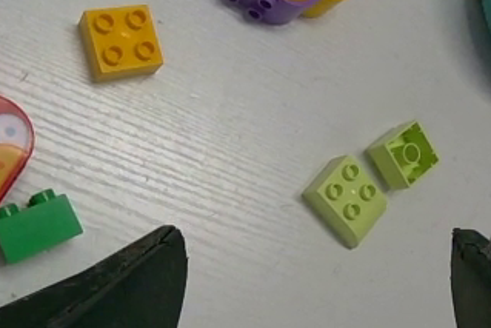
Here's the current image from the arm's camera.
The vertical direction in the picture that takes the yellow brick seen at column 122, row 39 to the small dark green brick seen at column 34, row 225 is down.
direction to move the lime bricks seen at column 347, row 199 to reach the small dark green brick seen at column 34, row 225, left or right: left
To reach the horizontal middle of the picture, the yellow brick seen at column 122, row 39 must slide right.
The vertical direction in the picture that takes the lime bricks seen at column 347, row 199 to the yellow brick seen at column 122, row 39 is up.
